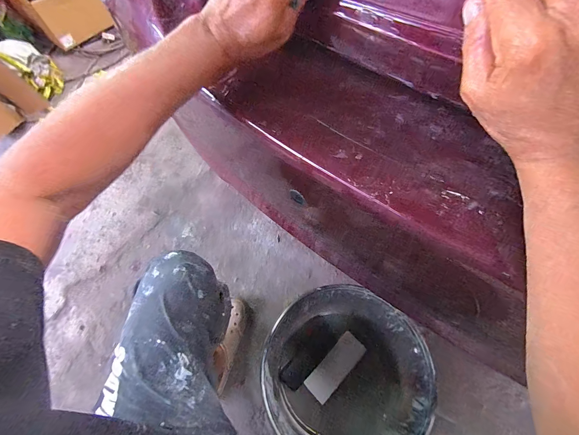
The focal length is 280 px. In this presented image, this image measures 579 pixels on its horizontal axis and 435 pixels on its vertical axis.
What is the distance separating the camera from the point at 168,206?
1031 millimetres

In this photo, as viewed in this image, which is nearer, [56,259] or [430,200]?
[430,200]

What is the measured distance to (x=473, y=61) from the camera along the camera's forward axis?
20.6 cm

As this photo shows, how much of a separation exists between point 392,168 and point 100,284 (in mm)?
992

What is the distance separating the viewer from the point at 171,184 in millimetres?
1068

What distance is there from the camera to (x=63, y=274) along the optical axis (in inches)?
35.71

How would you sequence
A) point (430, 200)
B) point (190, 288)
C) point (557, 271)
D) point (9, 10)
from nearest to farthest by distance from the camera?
point (557, 271) → point (430, 200) → point (190, 288) → point (9, 10)

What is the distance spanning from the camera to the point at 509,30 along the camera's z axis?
0.169 m

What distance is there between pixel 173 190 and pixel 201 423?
78.3 cm

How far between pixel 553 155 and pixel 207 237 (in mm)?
918

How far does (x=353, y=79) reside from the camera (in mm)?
305

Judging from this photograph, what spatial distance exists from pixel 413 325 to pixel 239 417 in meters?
0.507

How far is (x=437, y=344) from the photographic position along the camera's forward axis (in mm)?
765

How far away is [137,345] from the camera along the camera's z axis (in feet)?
1.373

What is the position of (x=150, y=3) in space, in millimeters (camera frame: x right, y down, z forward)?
(-172, -265, 353)

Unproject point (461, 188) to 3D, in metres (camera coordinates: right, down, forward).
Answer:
(0.149, -0.025, 0.247)

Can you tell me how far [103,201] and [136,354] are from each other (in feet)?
2.577

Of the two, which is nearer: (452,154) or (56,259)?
(452,154)

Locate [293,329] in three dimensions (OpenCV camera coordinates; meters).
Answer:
(0.010, 0.257, 0.656)

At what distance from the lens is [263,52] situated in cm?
29.1

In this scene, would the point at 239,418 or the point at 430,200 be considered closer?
the point at 430,200

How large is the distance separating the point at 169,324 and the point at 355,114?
38.8 centimetres

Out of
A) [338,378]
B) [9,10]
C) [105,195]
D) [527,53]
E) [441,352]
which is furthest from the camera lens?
[9,10]
